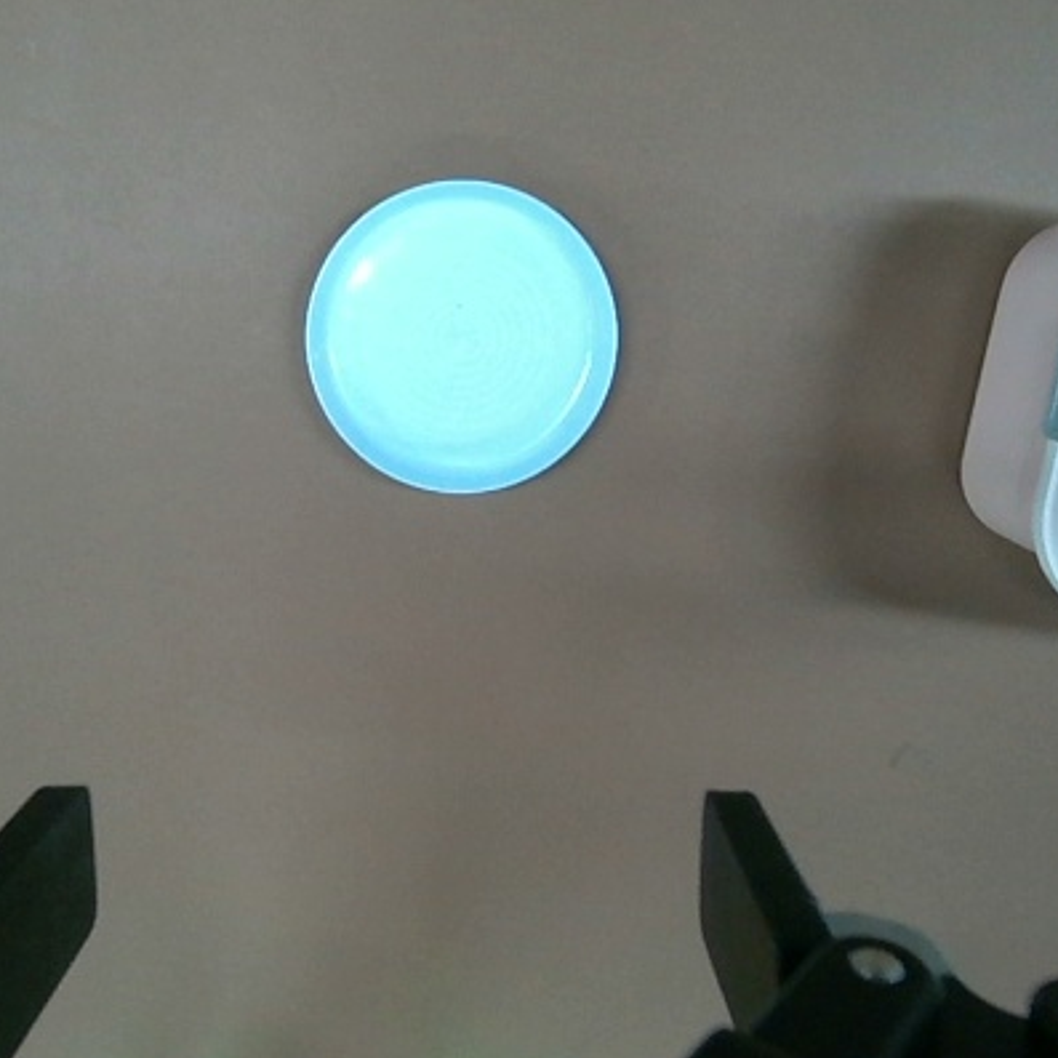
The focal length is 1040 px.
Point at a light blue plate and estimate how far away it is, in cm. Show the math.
Position in the image: (462, 326)
Edges: (307, 337), (616, 337)
Span in pixels = 616 - 307 = 309 px
Physical span ≈ 18.5 cm
Distance = focal length × physical span / span in pixels = 1040 × 18.5 / 309 = 62.3 cm
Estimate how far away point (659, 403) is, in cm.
64.1
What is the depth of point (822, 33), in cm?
61.2
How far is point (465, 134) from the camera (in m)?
0.617
